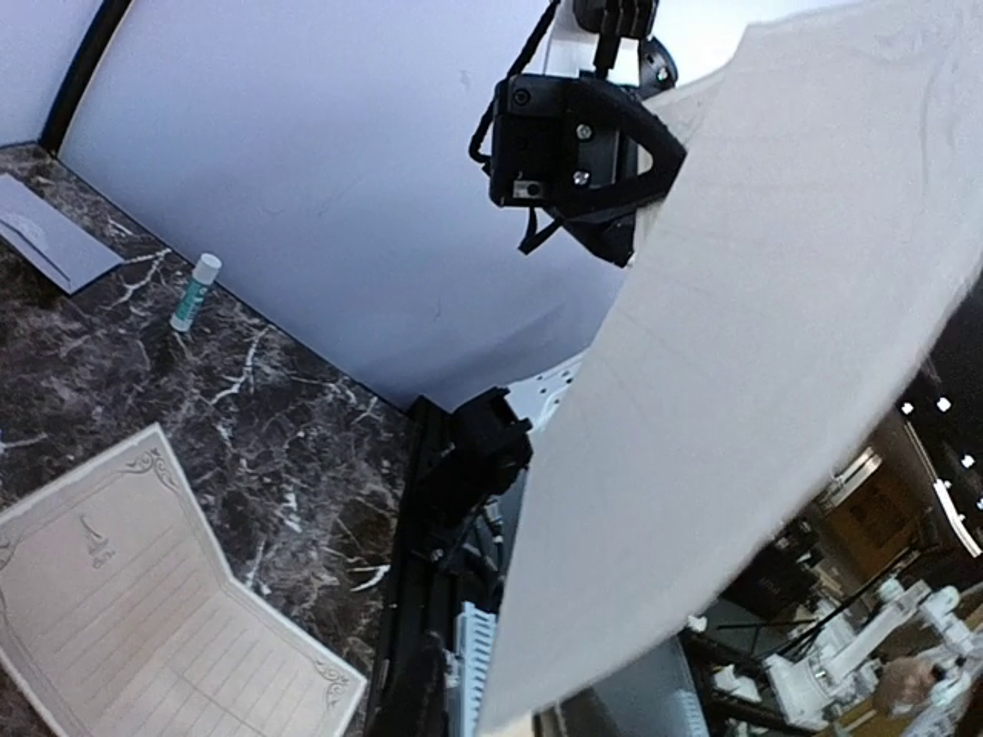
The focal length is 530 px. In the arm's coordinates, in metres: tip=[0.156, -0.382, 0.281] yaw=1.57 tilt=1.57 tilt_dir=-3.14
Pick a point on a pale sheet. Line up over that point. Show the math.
Pale sheet: at (131, 630)
Spot straight below the gripper: below the image
Error right in the image ~ -0.071 m
Error up in the image ~ 0.096 m
Image right, in the arm's axes = (cos(yaw), sin(yaw)) = (cos(1.57), sin(1.57)) = (0.001, 1.000)
Image up, in the arm's axes = (-sin(yaw), cos(yaw)) = (-1.000, 0.001)
Move = error right * image right + error up * image up = -0.071 * (0.001, 1.000) + 0.096 * (-1.000, 0.001) = (-0.096, -0.071) m
Goal = tip + move = (0.156, -0.382) + (-0.096, -0.071) = (0.060, -0.453) m
Distance to move = sqrt((-0.096)**2 + (-0.071)**2) = 0.119 m
Lined up already (within 0.02 m)? 0.119 >= 0.02, so no
